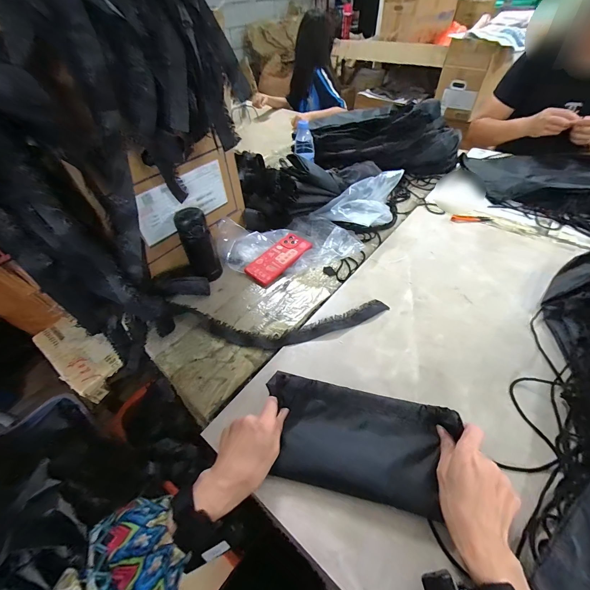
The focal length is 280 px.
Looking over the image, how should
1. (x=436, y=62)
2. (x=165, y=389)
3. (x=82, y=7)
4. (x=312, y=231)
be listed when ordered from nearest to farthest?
(x=82, y=7) → (x=312, y=231) → (x=165, y=389) → (x=436, y=62)

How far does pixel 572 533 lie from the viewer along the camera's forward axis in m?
0.293

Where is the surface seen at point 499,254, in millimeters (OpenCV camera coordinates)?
(450, -91, 615)

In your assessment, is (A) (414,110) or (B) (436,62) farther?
(B) (436,62)

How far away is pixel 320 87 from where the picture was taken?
4.159ft

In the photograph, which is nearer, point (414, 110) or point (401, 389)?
point (401, 389)

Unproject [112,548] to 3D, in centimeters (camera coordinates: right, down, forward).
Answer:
(-17.4, 24.1, 27.0)

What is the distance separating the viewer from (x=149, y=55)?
371 millimetres

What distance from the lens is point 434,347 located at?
48.1 cm

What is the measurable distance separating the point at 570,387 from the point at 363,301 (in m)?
0.327

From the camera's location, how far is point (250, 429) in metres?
0.354

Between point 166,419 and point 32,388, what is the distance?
2.816ft

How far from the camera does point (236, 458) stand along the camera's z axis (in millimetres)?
338

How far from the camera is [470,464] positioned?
12.27 inches

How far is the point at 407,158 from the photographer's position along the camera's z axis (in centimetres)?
85.9

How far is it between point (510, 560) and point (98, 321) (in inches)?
26.24

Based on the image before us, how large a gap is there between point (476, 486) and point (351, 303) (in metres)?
0.324

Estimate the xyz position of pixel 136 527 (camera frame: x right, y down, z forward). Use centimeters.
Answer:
(-15.8, 23.2, 28.3)

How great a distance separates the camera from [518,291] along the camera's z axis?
0.544m

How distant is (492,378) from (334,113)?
1143 mm

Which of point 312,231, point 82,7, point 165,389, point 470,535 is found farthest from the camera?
point 165,389

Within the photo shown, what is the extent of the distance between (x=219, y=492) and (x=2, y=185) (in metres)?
0.455

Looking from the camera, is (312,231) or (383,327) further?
(312,231)
